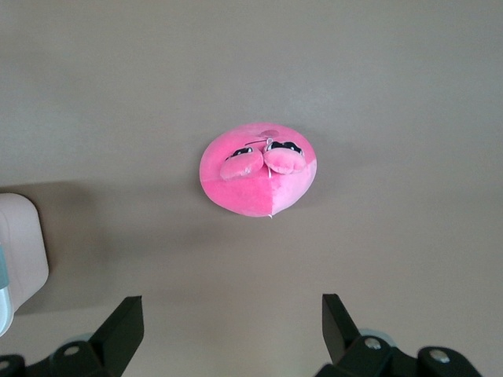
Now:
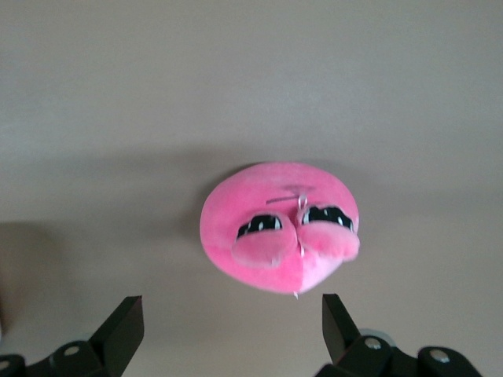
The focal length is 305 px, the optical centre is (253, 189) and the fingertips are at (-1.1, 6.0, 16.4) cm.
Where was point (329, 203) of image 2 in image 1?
[287, 141]
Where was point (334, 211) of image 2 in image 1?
[289, 144]
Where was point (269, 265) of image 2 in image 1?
[243, 172]
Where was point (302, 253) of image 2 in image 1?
[269, 175]
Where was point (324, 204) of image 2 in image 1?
[283, 141]
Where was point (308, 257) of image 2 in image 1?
[274, 179]
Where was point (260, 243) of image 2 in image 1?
[240, 161]
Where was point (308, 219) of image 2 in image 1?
[271, 148]
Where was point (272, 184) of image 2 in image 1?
[249, 134]
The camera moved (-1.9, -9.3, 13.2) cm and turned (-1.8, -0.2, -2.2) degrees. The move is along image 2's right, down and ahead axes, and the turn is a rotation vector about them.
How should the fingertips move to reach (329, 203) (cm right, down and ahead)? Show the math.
Match in image 1: (287, 141)
Lens distortion: small
With the camera's turn undone = (287, 141) rotated by (1.8, 0.2, 2.2) degrees = (290, 132)
Disparity in y = 132 - 203 = -71 px
Pixels from centre = 132 - 189 = -57 px
Depth = (focal length * move down - pixels from centre * move ahead) / disparity = (305 * (-9.3) - (-57) * 13.2) / (-71) = (-2836.5 - (-752.4)) / (-71) = -2084.1 / (-71) = 29.4 cm
Right of the camera = (x - centre x) * depth / focal length = (329 - 253) * 29.4 / 305 = 7.3 cm
Down from the camera = (y - centre y) * depth / focal length = (203 - 189) * 29.4 / 305 = 1.3 cm
From the fingertips = (right, down, depth) - fingertips = (7.3, 1.3, 29.4) - (-1.1, 6.0, 16.4) = (8.4, -4.7, 13.0) cm
Would closing now pinch that exact spot? no
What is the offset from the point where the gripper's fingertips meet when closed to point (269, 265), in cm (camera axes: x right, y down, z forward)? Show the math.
Match in image 1: (243, 172)
Lens distortion: small
With the camera's turn undone = (243, 172) rotated by (1.8, 0.2, 2.2) degrees = (245, 162)
Disparity in y = 162 - 265 = -103 px
Pixels from centre = 162 - 189 = -27 px
Depth = (focal length * move down - pixels from centre * move ahead) / disparity = (305 * (-9.3) - (-27) * 13.2) / (-103) = (-2836.5 - (-356.4)) / (-103) = -2480.1 / (-103) = 24.1 cm
Right of the camera = (x - centre x) * depth / focal length = (269 - 253) * 24.1 / 305 = 1.3 cm
Down from the camera = (y - centre y) * depth / focal length = (265 - 189) * 24.1 / 305 = 6.0 cm
From the fingertips = (right, down, depth) - fingertips = (1.3, 6.0, 24.1) - (-1.1, 6.0, 16.4) = (2.4, 0.0, 7.7) cm
Would closing now pinch that exact spot? no
